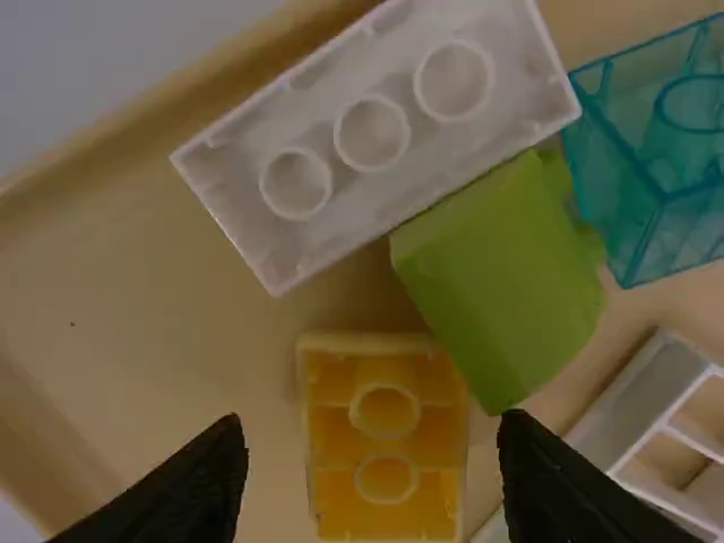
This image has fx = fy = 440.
measured depth of the point at <434, 518> (inches) = 3.7
distance camera to the chunky green plastic block at pixel <510, 289> (inches) = 2.8
the rectangular yellow plastic block at pixel <386, 453> depth (inches) = 3.5
more distant of the point at <215, 401> / the point at <562, 101> = point at <215, 401>
depth to the point at <467, 370> (inches) = 2.9
